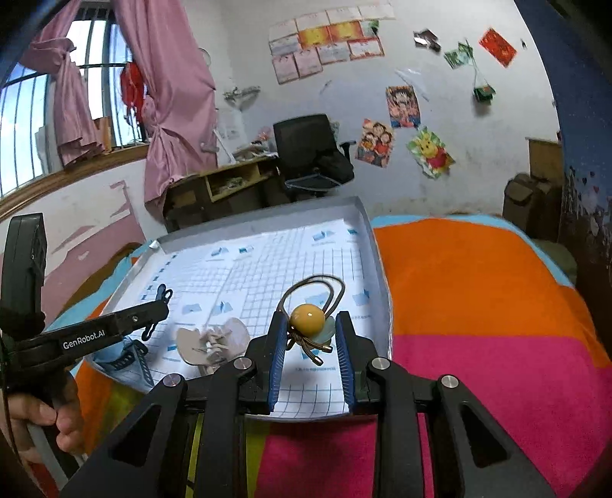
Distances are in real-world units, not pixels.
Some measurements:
distance from the spot at (344,293) to the spot at (327,442) is roughly 12.2 centimetres
The spot at (327,184) sits 141.0 centimetres from the camera.
Relative to the camera, the spot at (220,217) sits at a depth of 110.9 centimetres.
From the look of it, the spot at (230,82) is 164.9 centimetres from the camera.
The distance from the camera to the spot at (327,442) is 11.7 centimetres.
The spot at (448,237) is at a depth of 24.2 centimetres.
